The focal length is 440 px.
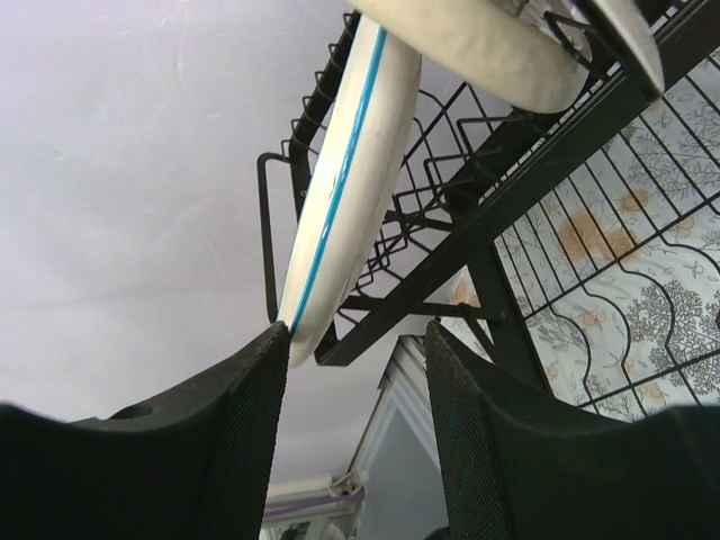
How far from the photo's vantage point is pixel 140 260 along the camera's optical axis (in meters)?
0.440

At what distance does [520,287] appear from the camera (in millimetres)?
449

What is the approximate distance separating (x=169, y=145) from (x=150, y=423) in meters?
0.384

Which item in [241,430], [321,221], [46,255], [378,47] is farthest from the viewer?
[46,255]

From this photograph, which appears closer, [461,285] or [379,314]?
[379,314]

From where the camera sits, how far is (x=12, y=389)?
463 millimetres

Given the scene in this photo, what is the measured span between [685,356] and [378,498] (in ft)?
1.548

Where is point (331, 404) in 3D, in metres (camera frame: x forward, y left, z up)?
(0.634, 0.042, -0.186)

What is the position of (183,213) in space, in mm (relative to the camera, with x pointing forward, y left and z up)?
(431, 173, 60)

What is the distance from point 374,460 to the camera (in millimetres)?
666

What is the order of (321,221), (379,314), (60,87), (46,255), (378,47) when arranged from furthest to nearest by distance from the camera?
(46,255) → (60,87) → (379,314) → (321,221) → (378,47)

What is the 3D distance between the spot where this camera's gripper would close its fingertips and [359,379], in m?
0.500

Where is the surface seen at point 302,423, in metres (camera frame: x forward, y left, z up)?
(0.631, 0.083, -0.212)

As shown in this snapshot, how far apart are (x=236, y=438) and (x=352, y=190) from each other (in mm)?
75

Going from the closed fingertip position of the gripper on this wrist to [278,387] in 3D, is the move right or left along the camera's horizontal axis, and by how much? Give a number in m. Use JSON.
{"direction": "left", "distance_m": 0.022}

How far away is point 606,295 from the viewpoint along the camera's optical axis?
14.72 inches

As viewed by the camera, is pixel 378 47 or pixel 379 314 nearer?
pixel 378 47

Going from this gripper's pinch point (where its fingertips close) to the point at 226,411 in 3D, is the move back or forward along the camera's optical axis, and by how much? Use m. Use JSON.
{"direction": "back", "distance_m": 0.070}

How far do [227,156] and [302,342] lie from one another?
0.310 m

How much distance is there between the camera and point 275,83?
1.313ft

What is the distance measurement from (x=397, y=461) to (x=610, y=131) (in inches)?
22.35

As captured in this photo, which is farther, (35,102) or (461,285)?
(461,285)

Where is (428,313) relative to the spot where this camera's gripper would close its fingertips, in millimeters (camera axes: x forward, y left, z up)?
(205, -55, -12)

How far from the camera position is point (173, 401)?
3.23 inches

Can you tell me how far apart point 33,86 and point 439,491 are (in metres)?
0.573

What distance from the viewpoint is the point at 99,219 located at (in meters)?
0.408

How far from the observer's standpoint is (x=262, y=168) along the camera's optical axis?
0.351m
